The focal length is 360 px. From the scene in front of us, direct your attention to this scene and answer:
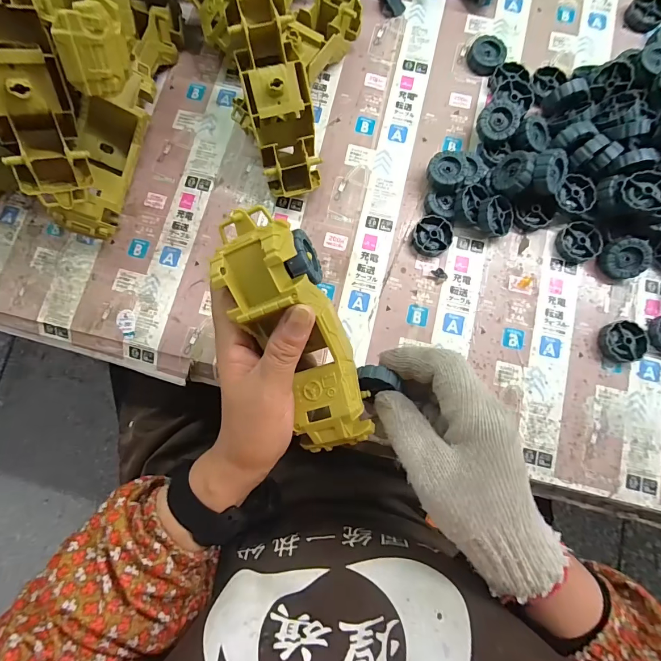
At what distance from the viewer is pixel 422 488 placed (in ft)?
0.753

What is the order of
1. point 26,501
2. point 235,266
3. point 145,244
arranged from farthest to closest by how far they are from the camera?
1. point 26,501
2. point 145,244
3. point 235,266

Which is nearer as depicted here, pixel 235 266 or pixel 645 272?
pixel 235 266

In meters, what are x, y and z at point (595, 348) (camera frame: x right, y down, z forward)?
(0.256, 0.017, 0.361)

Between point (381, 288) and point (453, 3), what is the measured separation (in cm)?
35.0

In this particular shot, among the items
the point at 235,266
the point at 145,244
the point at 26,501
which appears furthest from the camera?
the point at 26,501

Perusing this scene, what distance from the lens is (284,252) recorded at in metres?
0.205

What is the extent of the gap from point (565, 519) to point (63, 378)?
1477 millimetres

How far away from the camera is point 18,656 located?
22.5 centimetres

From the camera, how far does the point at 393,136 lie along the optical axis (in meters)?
0.388

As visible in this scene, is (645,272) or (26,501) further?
(26,501)

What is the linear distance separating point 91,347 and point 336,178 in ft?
1.018

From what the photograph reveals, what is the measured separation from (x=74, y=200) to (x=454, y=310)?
36.9 cm

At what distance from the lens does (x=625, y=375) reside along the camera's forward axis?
359 millimetres

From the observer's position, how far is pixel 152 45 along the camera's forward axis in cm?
35.5

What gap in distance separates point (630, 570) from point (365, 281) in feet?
3.708

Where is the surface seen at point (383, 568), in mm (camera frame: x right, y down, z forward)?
(38, 171, 267)

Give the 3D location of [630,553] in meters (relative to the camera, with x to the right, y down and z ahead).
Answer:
(0.765, 0.567, 0.966)

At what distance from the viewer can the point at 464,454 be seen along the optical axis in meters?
0.229

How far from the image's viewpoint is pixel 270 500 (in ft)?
1.016

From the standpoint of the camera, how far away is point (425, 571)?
25.8cm

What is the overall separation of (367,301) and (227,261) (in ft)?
0.581

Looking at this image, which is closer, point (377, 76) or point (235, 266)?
point (235, 266)
